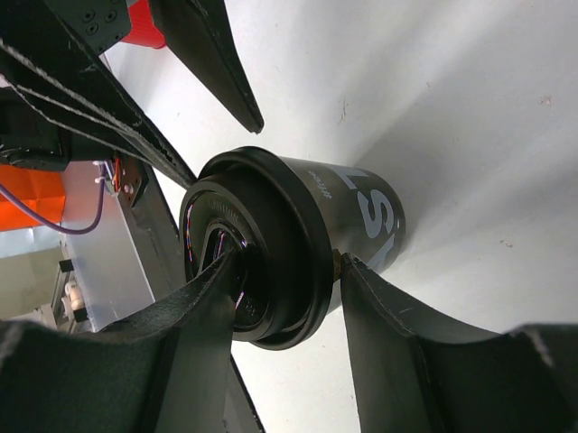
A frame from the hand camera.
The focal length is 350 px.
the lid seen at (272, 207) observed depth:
13cm
